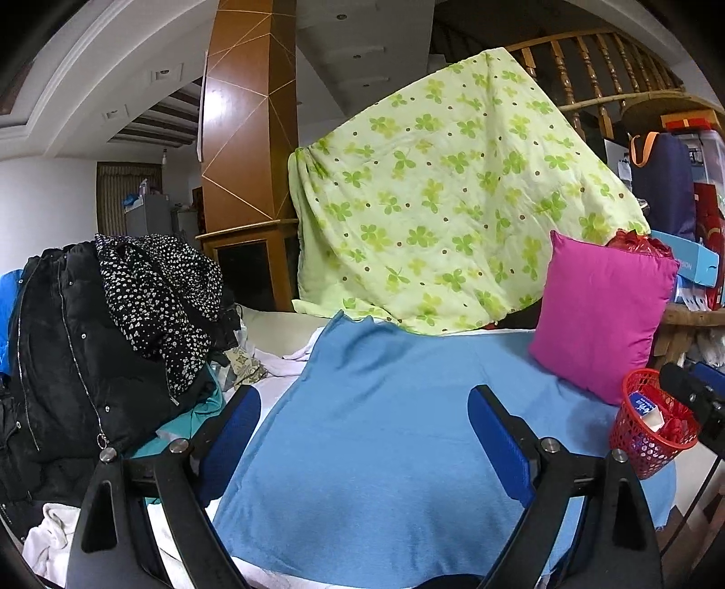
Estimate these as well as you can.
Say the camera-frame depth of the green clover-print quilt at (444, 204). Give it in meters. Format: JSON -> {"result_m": 1.108}
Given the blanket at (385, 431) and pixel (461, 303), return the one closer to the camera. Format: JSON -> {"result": "blanket at (385, 431)"}
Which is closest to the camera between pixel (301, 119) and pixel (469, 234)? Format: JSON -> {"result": "pixel (469, 234)"}
